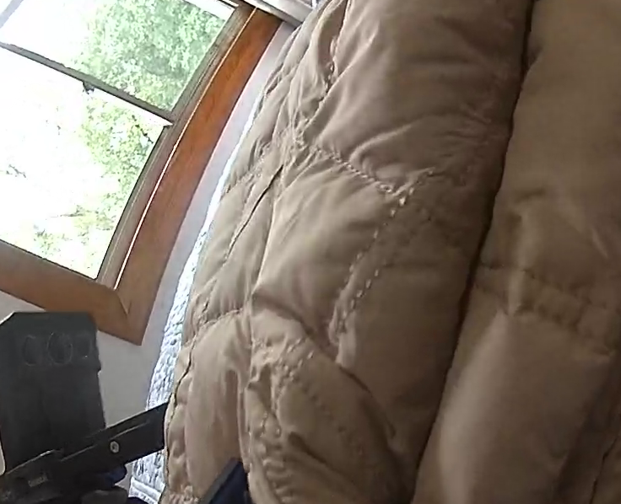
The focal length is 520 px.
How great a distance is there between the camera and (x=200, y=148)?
1.93 m

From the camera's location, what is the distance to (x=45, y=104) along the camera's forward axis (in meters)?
1.81

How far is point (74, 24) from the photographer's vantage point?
6.388 feet

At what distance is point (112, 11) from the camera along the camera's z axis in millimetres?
2038

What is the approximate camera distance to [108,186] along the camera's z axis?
1856 mm

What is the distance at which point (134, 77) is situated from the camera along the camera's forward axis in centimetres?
202.1

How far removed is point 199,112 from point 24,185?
0.73 meters

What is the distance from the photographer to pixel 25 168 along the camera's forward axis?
68.17 inches

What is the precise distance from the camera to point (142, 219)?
5.889ft

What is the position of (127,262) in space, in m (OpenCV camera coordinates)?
(-0.643, 0.017, 1.738)

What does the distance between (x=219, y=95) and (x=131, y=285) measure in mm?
807

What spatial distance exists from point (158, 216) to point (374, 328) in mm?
1824

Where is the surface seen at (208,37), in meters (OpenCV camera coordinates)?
(-0.509, -0.971, 2.203)

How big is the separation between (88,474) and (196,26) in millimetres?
2337

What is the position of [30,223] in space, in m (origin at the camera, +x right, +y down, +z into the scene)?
(-1.033, -0.138, 1.696)

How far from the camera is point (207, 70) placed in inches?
82.39
